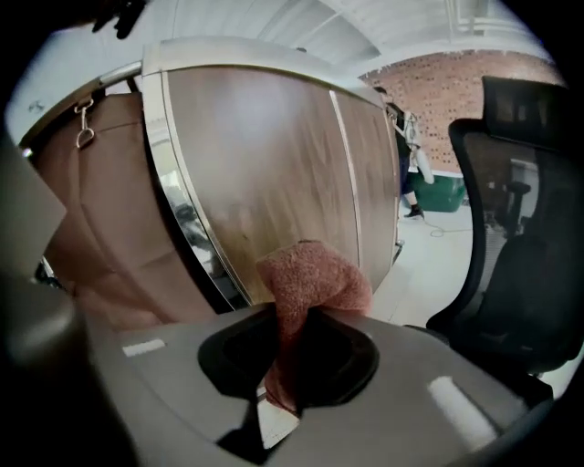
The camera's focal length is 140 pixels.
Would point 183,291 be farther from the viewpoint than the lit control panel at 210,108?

Not in the image

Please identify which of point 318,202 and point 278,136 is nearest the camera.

point 278,136

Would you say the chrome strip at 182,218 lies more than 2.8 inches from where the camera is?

Yes

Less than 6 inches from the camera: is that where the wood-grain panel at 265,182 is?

No

